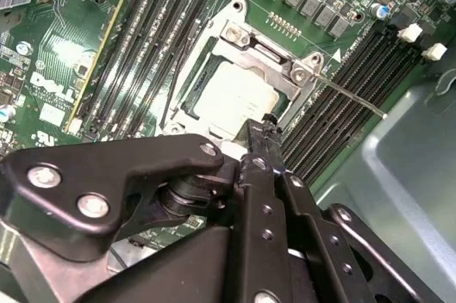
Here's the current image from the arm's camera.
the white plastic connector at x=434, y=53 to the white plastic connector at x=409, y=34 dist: 1.9 centimetres.
